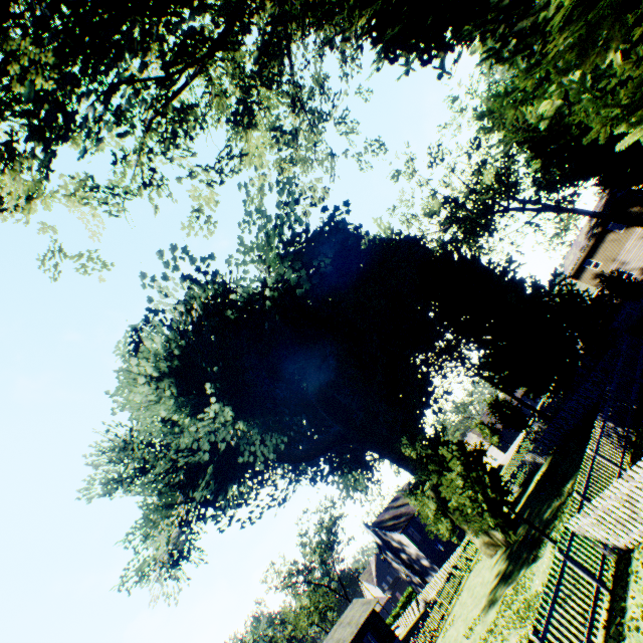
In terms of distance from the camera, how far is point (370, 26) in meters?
12.0

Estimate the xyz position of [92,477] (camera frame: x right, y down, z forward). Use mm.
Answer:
(-18407, 12581, 25891)

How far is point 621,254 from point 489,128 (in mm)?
31592

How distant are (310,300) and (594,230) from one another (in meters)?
40.7

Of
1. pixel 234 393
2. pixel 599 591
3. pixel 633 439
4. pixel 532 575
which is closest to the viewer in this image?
pixel 599 591

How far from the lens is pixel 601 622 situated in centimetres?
809

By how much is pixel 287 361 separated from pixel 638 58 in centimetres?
2372

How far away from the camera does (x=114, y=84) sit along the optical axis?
17.9 ft

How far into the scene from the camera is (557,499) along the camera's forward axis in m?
18.4

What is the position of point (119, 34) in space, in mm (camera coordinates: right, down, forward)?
(-3754, -5318, 5961)

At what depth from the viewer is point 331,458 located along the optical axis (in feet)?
109

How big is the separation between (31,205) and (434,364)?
41126 millimetres

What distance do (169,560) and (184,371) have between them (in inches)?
644

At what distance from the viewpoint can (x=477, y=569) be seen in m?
25.2

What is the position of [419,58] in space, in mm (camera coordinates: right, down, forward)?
(3687, -9889, 12102)

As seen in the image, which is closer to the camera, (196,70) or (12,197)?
(12,197)

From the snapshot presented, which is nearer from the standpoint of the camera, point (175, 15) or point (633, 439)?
point (175, 15)

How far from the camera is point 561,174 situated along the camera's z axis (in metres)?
38.2

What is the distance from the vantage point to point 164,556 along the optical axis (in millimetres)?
25047

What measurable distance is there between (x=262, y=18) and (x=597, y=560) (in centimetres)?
1984

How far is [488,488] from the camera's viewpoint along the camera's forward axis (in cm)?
1455

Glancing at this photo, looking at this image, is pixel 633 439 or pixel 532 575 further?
pixel 532 575

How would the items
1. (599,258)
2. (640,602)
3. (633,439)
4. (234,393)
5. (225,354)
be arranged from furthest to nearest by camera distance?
(599,258) > (225,354) > (234,393) > (633,439) > (640,602)
